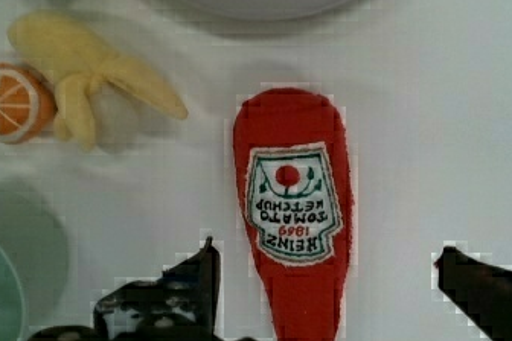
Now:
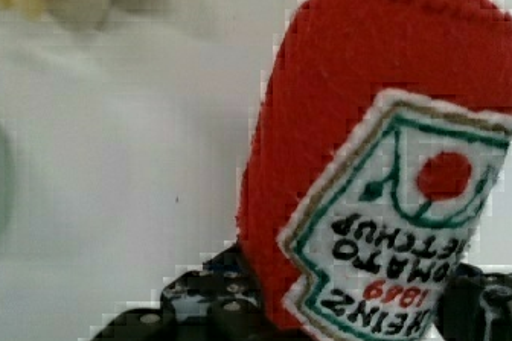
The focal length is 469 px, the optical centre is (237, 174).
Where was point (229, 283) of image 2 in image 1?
on the gripper
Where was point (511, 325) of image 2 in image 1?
on the gripper
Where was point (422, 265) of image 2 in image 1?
moved
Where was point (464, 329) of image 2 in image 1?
on the gripper
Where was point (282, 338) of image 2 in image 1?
on the gripper
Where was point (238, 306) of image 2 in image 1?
on the gripper
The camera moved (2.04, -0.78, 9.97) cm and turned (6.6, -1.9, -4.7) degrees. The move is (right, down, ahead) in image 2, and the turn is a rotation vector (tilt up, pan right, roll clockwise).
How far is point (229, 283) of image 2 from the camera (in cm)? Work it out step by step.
In image 1: it moves with the camera, so can't triangulate
Estimated depth ≈ 12.2 cm
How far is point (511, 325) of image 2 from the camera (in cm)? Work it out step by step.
In image 1: it moves with the camera, so can't triangulate
Estimated depth ≈ 10.6 cm
